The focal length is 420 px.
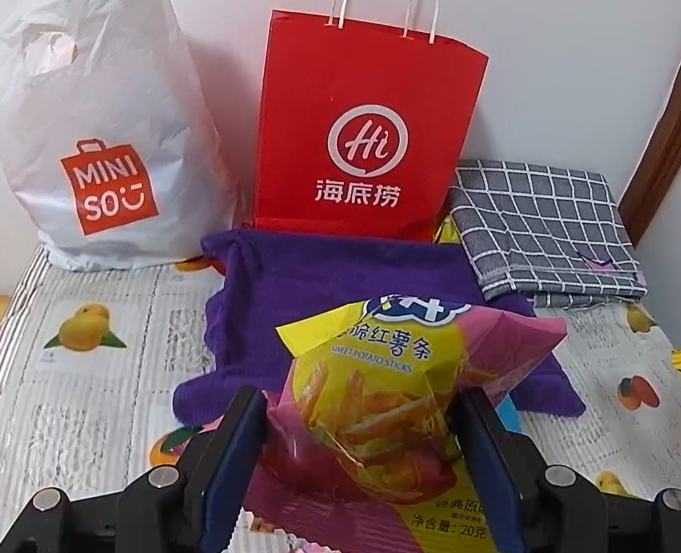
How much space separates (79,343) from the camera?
34.7cm

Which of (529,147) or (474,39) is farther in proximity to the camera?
(529,147)

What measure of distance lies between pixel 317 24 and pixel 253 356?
31.1 cm

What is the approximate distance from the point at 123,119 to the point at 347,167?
0.24m

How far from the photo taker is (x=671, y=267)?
1.999 feet

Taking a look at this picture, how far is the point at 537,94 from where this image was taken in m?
0.53

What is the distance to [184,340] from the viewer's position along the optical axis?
378mm

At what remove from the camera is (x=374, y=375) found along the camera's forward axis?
9.7 centimetres

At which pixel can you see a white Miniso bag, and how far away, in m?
(102, 135), 0.321 m

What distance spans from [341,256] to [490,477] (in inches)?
16.52

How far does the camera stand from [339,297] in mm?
457

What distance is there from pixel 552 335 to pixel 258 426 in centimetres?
8.9

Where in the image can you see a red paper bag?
(368,123)

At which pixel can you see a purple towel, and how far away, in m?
(315, 285), 0.463 m

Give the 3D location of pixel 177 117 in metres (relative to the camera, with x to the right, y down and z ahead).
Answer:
(-0.148, -0.144, 0.339)

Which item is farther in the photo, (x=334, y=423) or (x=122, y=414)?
(x=122, y=414)

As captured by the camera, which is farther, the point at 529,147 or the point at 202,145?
the point at 529,147

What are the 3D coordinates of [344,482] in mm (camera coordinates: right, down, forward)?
(1, 54, 101)

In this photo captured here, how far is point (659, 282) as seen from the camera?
25.16 inches

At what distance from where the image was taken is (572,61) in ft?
1.61
